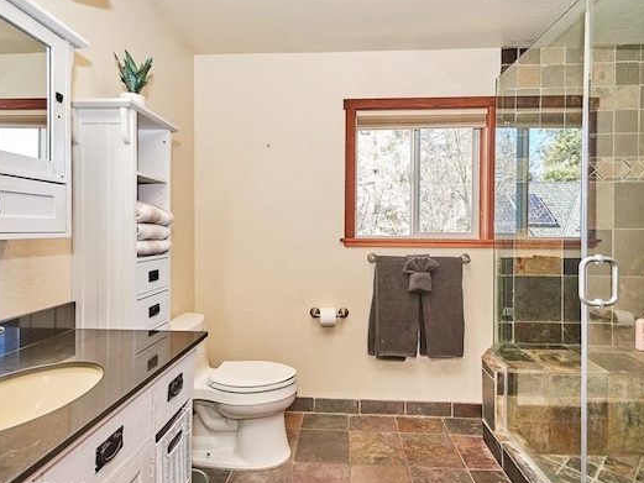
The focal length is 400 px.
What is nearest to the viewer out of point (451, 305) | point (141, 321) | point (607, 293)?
point (141, 321)

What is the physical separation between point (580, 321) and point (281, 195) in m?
1.84

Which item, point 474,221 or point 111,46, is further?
point 474,221

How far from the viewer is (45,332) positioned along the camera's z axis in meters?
1.35

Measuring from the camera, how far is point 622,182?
2.09m

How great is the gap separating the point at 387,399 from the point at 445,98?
197 cm

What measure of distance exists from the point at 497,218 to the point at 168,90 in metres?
2.12

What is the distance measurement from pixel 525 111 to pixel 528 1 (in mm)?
597

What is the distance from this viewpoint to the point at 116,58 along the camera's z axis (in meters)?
1.69

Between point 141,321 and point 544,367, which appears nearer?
point 141,321

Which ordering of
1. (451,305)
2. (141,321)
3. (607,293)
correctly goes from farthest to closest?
(451,305)
(607,293)
(141,321)

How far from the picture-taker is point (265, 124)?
2.62 meters

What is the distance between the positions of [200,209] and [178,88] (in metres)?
0.76

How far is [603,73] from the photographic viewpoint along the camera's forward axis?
2.03 meters

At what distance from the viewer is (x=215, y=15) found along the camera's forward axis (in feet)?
7.04

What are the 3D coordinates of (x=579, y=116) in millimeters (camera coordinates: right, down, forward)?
(1324, -644, 2094)

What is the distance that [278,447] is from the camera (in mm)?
2081

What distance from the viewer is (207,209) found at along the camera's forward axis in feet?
8.70

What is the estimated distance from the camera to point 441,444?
2.28 meters

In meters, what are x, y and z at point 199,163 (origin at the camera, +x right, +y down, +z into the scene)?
(-0.82, -0.52, 2.65)

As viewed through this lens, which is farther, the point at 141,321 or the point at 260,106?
the point at 260,106

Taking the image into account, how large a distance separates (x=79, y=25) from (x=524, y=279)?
2579mm

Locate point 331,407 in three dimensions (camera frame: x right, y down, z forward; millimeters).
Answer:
(63, 1080, 2635)
